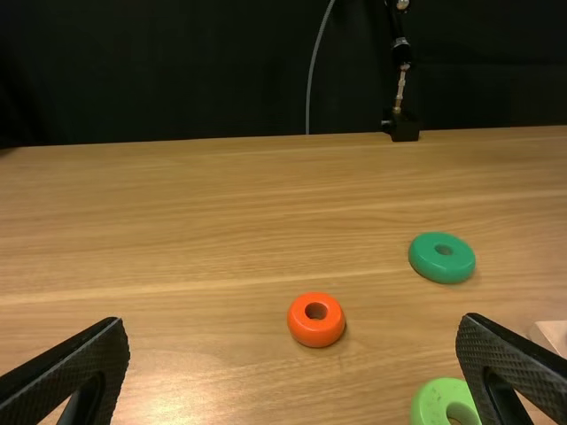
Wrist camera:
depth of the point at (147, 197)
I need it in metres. 0.432 metres
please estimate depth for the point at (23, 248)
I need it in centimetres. 34.8 centimetres
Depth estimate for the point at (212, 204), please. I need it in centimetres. 41.7 centimetres
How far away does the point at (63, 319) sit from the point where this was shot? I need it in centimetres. 27.4 centimetres
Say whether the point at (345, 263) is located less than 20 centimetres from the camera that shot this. No
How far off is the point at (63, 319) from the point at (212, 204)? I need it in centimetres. 19.3 centimetres
